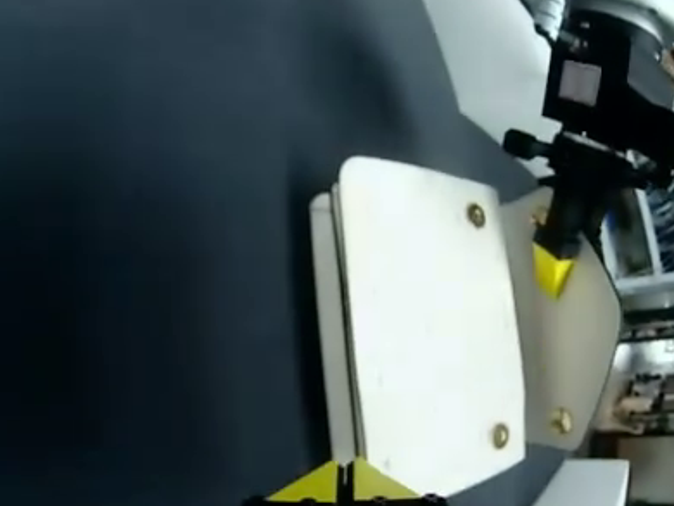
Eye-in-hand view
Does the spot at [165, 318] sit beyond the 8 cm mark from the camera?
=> Yes.
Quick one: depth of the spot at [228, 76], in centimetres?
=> 22.8
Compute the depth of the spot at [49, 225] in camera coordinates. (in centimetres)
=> 13.7
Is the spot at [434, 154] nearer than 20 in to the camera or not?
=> Yes.
